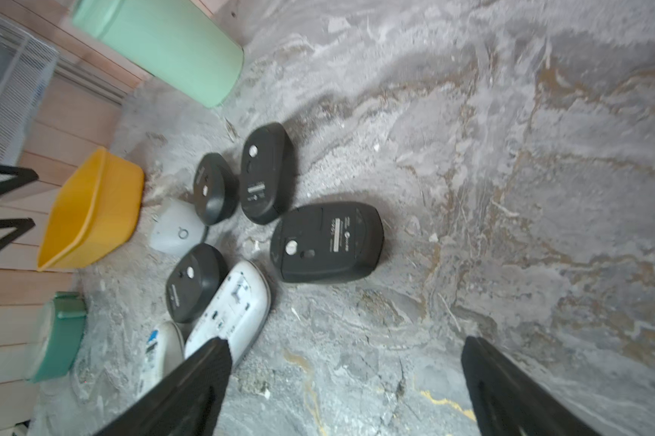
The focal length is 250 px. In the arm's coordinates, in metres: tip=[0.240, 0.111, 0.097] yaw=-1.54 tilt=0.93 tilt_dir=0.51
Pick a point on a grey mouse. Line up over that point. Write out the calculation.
Grey mouse: at (176, 231)
Going straight down, the gripper lands at: (421, 329)
Offset right in the image ≈ -0.273 m
Offset up in the image ≈ 0.087 m
Image right, in the arm's axes = (cos(yaw), sin(yaw)) = (cos(-1.54), sin(-1.54)) = (0.031, -1.000)
Image up, in the arm's axes = (-sin(yaw), cos(yaw)) = (1.000, 0.031)
Move = offset right × image right + offset up × image up = -0.273 × (0.031, -1.000) + 0.087 × (1.000, 0.031) = (0.079, 0.276) m
Target = tip + move = (0.240, 0.111) + (0.079, 0.276) = (0.319, 0.387) m
Length of the move = √(0.079² + 0.276²) = 0.287 m
Lined up to begin with (within 0.02 m)? 0.287 ≥ 0.02, so no
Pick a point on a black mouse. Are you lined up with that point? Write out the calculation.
Black mouse: at (327, 242)
Going straight down, the gripper lands at: (421, 329)
Offset right in the image ≈ -0.054 m
Offset up in the image ≈ 0.054 m
Image right, in the arm's axes = (cos(yaw), sin(yaw)) = (cos(-1.54), sin(-1.54)) = (0.031, -1.000)
Image up, in the arm's axes = (-sin(yaw), cos(yaw)) = (1.000, 0.031)
Move = offset right × image right + offset up × image up = -0.054 × (0.031, -1.000) + 0.054 × (1.000, 0.031) = (0.052, 0.056) m
Target = tip + move = (0.240, 0.111) + (0.052, 0.056) = (0.292, 0.167) m
Length of the move = √(0.052² + 0.056²) = 0.076 m
Lined up (within 0.02 m)? 0.076 ≥ 0.02, so no
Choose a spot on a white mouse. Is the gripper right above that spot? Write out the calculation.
White mouse: at (231, 308)
Going straight down, the gripper lands at: (421, 329)
Offset right in the image ≈ -0.162 m
Offset up in the image ≈ 0.009 m
Image right, in the arm's axes = (cos(yaw), sin(yaw)) = (cos(-1.54), sin(-1.54)) = (0.031, -1.000)
Image up, in the arm's axes = (-sin(yaw), cos(yaw)) = (1.000, 0.031)
Move = offset right × image right + offset up × image up = -0.162 × (0.031, -1.000) + 0.009 × (1.000, 0.031) = (0.004, 0.162) m
Target = tip + move = (0.240, 0.111) + (0.004, 0.162) = (0.244, 0.273) m
Length of the move = √(0.004² + 0.162²) = 0.162 m
Lined up (within 0.02 m)? 0.162 ≥ 0.02, so no
